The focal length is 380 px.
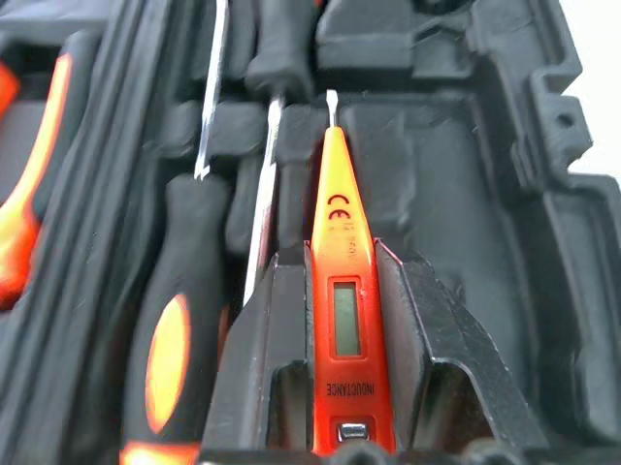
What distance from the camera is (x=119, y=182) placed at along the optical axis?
0.112 meters

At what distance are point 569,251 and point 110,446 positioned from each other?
0.128m

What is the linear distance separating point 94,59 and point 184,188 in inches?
2.54

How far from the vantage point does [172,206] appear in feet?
0.375

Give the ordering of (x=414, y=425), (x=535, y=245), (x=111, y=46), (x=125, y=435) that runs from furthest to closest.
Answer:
(x=111, y=46), (x=535, y=245), (x=125, y=435), (x=414, y=425)

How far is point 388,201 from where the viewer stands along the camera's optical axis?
0.369 ft

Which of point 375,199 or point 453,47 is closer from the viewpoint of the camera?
point 375,199

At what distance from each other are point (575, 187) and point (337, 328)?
8.1 centimetres

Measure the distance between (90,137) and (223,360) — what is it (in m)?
0.094

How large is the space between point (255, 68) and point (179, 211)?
59 mm

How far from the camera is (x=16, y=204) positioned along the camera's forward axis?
11.2 cm

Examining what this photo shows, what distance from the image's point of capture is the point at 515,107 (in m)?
0.122

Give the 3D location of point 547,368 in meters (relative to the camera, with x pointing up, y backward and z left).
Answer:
(-0.036, -0.102, -0.063)

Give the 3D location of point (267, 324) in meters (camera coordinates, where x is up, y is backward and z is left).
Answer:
(-0.016, -0.067, 0.008)

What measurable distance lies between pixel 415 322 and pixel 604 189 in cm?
8.0

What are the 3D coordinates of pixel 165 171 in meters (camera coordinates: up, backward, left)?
(0.020, -0.121, 0.046)

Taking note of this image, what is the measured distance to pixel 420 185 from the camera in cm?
13.0

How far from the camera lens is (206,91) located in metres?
0.137

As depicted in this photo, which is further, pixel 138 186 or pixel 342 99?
pixel 342 99

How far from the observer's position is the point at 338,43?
13.8cm

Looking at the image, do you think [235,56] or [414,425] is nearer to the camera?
[414,425]

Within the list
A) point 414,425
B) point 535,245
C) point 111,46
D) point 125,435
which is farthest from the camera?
point 111,46

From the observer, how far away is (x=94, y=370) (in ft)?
0.316
